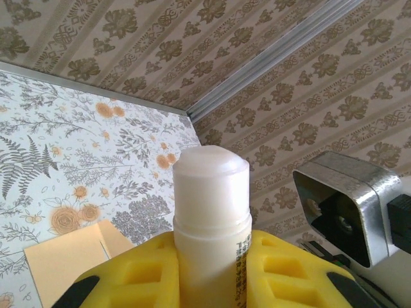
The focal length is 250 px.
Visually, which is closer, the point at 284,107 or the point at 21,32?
the point at 21,32

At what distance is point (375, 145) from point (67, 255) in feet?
2.30

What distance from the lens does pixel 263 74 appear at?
78.4 centimetres

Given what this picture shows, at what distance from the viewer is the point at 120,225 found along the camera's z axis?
44.7 centimetres

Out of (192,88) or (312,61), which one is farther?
(192,88)

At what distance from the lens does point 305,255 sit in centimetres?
7.2

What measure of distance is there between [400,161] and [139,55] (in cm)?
66.9

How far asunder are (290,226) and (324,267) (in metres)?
0.71

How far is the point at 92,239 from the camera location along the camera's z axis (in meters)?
0.40

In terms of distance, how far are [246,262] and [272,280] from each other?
0.01 meters

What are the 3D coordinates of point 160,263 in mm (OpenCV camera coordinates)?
(-13, 31, 70)

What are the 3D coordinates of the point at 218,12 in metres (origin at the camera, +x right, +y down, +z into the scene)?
(0.023, -0.313, 0.547)

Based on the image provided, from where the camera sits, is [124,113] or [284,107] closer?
[124,113]

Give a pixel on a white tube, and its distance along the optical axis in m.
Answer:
(211,192), 0.069 m

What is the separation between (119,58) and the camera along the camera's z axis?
553 millimetres

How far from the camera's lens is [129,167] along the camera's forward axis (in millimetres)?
533

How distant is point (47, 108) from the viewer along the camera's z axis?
1.467ft

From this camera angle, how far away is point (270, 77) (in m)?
0.77
